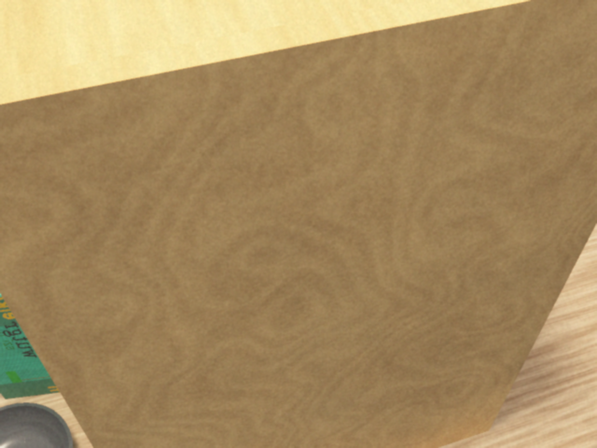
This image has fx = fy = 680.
the surface at x=392, y=447 to the surface at x=105, y=200 straight line:
37 centimeters.
distance from camera to the surface at x=316, y=42:
22 centimeters.
more distant: the surface at x=217, y=26 or the surface at x=270, y=283:
The surface at x=270, y=283.
the surface at x=105, y=200 range from camera:
24 centimeters.
